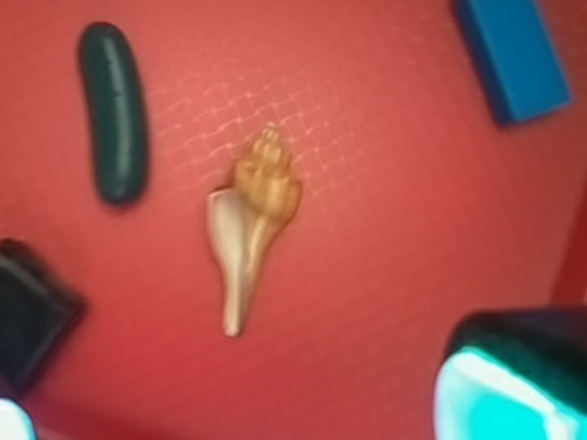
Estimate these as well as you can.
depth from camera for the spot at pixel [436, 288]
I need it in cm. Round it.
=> 24cm or so.
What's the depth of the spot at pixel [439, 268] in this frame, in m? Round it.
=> 0.24m, roughly.
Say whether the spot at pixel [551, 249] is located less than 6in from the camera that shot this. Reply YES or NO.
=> NO
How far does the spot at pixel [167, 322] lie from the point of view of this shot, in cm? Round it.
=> Looks like 23cm.
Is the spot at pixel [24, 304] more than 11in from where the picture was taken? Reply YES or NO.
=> NO
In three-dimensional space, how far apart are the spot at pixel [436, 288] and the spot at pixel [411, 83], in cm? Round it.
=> Around 9cm.
